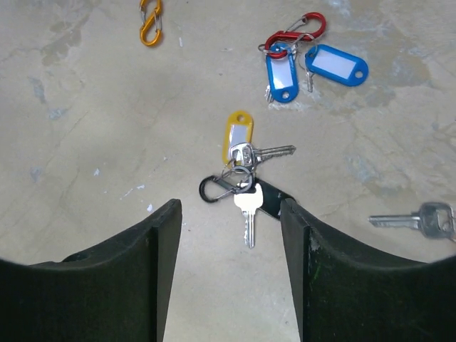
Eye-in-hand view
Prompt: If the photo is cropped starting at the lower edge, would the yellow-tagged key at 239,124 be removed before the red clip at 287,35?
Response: yes

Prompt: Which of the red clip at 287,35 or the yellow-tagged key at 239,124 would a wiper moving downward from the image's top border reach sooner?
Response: the red clip

